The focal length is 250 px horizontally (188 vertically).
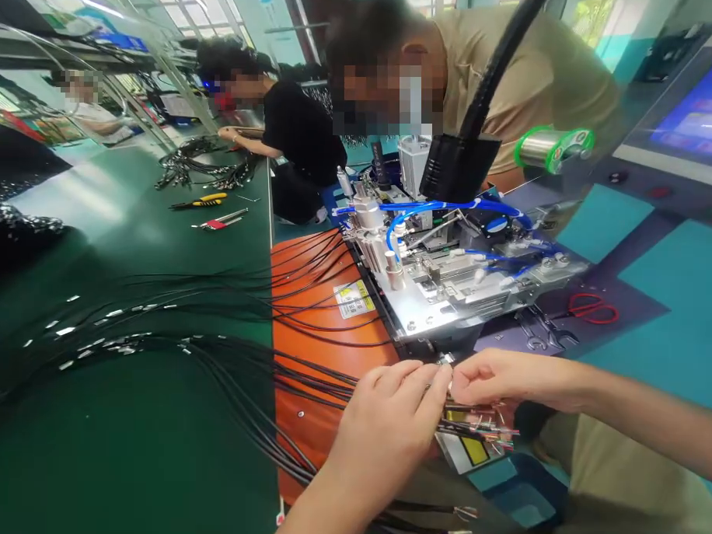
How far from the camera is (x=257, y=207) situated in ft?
2.552

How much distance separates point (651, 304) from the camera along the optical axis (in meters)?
0.374

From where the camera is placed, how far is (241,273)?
1.687ft

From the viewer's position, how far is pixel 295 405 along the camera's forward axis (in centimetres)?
29.2

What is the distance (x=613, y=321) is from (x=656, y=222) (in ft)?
0.809

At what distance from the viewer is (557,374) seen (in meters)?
0.173

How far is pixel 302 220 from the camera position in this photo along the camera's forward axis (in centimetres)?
198.7

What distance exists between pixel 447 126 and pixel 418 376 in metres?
0.690

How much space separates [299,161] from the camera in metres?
1.387

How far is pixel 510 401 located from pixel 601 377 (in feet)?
0.290

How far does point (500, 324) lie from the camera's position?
16.36 inches

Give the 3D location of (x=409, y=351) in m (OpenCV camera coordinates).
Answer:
(0.070, 0.142, 0.307)

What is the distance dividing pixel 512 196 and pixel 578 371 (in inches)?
13.13

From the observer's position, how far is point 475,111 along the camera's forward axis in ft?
0.425

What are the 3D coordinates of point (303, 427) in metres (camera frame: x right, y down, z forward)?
(-0.052, 0.223, 0.273)

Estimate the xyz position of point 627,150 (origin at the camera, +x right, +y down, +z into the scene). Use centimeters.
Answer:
(35.0, -20.0, 26.0)

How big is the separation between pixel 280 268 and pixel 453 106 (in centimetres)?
60.1
